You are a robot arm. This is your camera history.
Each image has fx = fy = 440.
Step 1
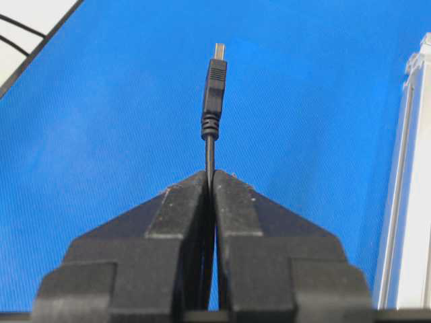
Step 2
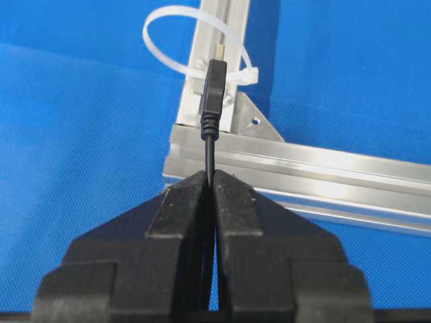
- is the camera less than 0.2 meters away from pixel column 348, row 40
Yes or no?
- No
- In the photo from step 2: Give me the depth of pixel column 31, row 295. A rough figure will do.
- 0.21 meters
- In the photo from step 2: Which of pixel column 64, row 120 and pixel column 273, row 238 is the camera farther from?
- Pixel column 64, row 120
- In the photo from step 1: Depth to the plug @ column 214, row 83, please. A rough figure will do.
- 0.17 meters
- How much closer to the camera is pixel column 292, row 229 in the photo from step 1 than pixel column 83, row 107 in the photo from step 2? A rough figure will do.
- 0.17 meters
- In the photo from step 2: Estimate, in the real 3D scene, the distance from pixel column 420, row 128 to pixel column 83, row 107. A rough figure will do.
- 0.21 meters
